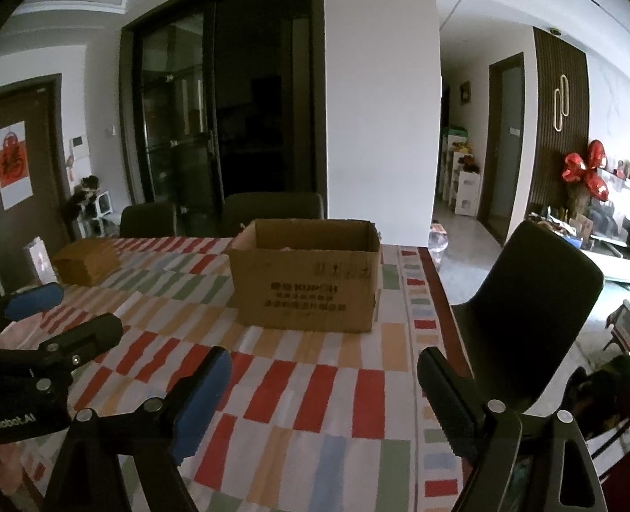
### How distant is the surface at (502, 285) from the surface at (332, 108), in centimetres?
About 115.5cm apart.

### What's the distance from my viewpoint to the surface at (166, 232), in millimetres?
It's about 927mm away.

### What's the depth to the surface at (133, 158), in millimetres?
1691mm from the camera.

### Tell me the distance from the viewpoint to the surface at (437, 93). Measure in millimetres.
Estimated at 1126mm.

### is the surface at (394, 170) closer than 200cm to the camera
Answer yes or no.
Yes.

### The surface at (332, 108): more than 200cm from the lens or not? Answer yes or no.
No.

